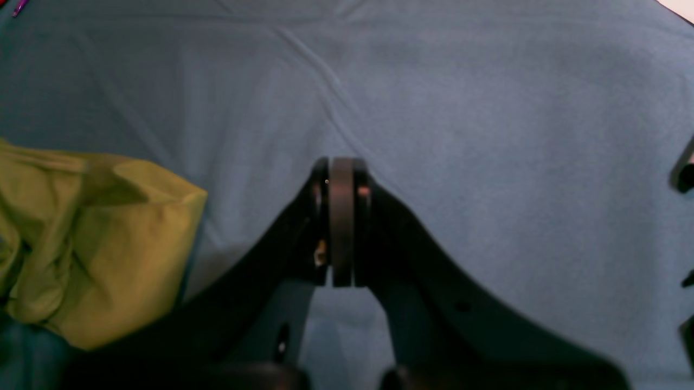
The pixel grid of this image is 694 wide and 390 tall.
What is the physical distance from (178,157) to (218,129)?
0.132 feet

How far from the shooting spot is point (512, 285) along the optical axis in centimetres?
19.0

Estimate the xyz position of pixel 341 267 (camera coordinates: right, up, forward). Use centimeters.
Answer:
(-0.2, -2.3, 9.4)

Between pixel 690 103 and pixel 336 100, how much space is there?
25.2 centimetres

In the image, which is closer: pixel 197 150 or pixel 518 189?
pixel 518 189

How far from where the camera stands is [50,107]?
282 mm

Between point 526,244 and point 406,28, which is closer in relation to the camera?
point 526,244

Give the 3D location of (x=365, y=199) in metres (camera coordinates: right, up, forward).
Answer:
(0.005, -0.001, 0.091)

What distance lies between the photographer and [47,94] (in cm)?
28.7

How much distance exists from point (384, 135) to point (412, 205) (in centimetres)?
5.9

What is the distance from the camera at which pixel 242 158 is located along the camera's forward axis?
24.0cm

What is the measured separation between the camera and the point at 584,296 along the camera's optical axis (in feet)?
0.60

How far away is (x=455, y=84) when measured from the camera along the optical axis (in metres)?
0.23

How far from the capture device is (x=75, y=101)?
280mm

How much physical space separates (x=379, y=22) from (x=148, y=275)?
0.26 meters

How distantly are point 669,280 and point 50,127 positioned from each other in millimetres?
498

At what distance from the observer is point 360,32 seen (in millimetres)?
258

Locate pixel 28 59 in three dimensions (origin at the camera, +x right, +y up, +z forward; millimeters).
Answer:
(-336, 143, 305)

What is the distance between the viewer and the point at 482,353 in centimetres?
4.7

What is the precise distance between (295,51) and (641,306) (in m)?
0.31
